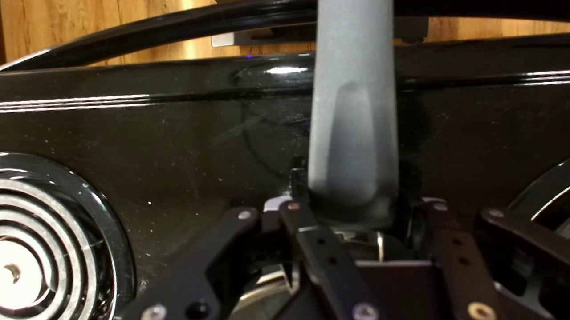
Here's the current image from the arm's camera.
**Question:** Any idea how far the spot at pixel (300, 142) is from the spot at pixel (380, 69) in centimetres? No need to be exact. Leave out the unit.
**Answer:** 8

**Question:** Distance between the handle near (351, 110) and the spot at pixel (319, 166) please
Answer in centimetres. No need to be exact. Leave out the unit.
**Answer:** 3

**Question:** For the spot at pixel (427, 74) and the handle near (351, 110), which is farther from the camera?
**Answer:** spot at pixel (427, 74)

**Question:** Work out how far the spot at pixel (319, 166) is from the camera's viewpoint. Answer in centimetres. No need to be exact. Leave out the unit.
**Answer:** 15

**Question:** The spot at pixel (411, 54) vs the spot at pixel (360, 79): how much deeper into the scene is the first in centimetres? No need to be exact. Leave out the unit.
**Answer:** 5

